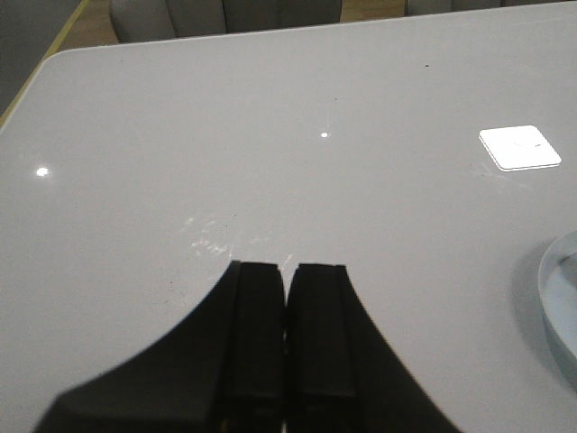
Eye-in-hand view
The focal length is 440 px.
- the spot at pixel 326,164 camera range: 530 millimeters
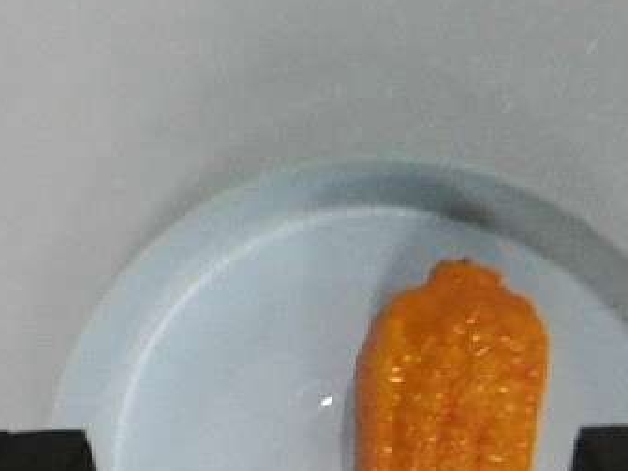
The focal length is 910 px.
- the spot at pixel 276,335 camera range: 257 millimeters
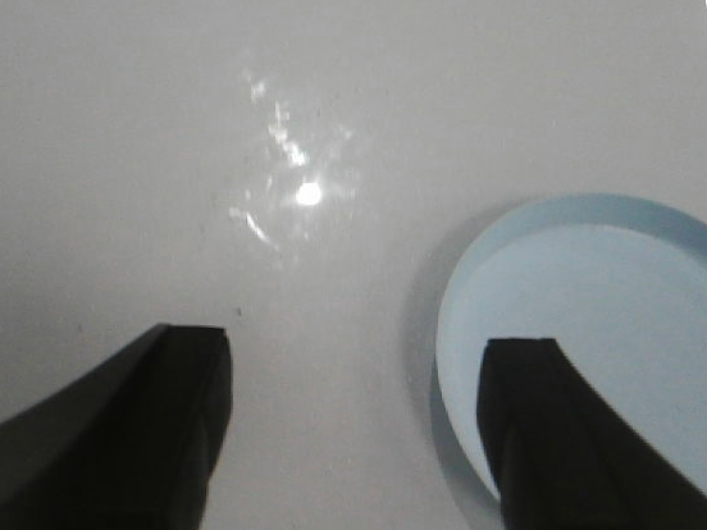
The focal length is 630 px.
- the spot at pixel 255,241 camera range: 336 millimeters
